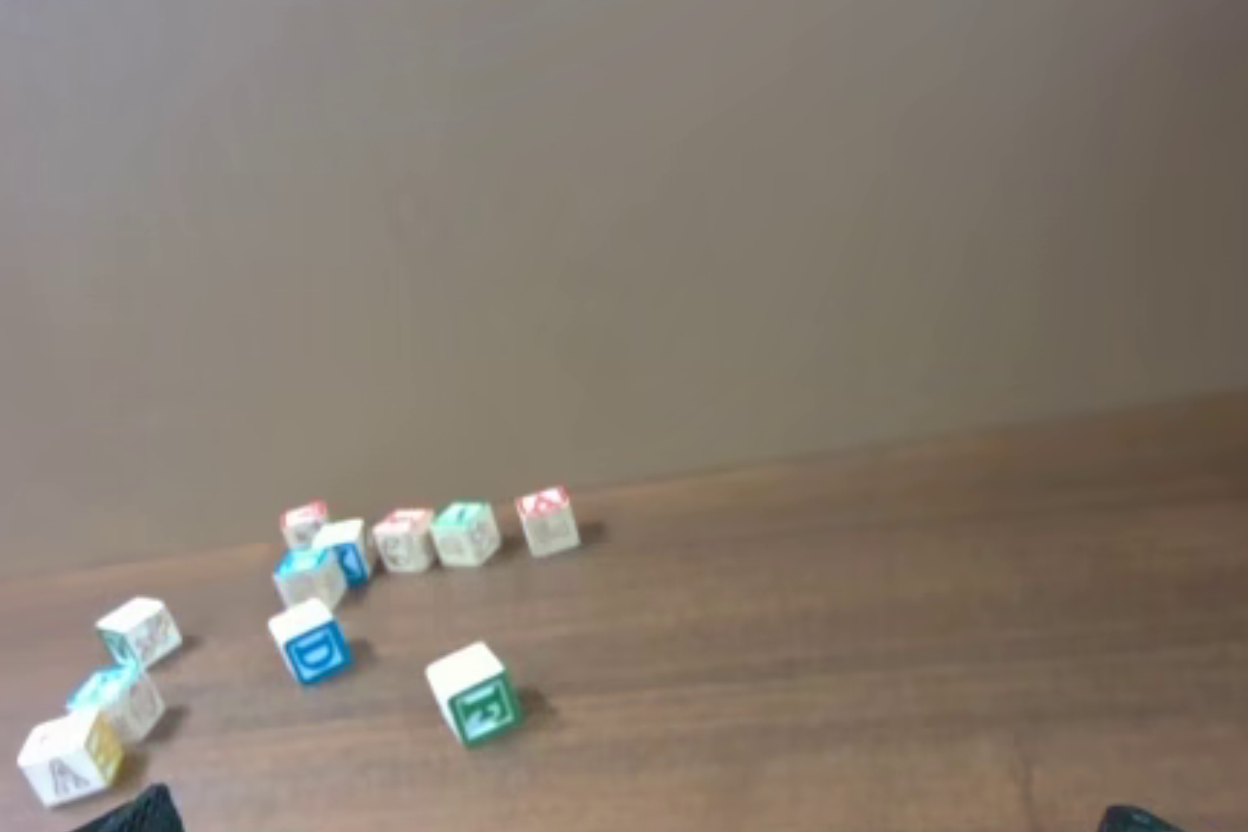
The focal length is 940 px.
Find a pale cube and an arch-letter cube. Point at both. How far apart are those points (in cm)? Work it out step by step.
Pale cube: pixel (140, 634), depth ~ 54.9 cm
Arch-letter cube: pixel (70, 755), depth ~ 43.8 cm
Difference in the image plane ~ 4.9 cm
Depth difference = 54.9 - 43.8 = 11.1 cm
Total distance = sqrt(difference in the image plane**2 + depth difference**2) = sqrt(4.9**2 + 11.1**2) = 12.1 cm
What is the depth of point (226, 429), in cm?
66.0
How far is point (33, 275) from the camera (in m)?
0.619
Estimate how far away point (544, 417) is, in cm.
63.3
